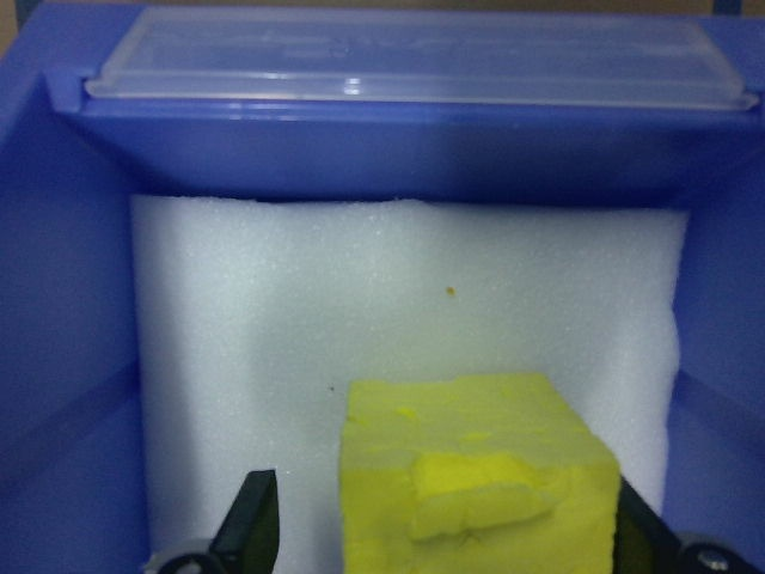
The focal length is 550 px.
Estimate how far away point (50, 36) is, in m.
0.135
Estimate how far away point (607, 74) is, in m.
0.134
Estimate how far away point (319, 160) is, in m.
0.149
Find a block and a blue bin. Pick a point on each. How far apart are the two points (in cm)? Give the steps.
Block: pixel (476, 475), depth ≈ 12.3 cm
Blue bin: pixel (91, 138), depth ≈ 14.0 cm
Gap across the image ≈ 12.4 cm
Depth gap = 14.0 − 12.3 = 1.7 cm
Straight-line distance = √(gap across the image² + depth gap²) = √(12.4² + 1.7²) = 12.5 cm
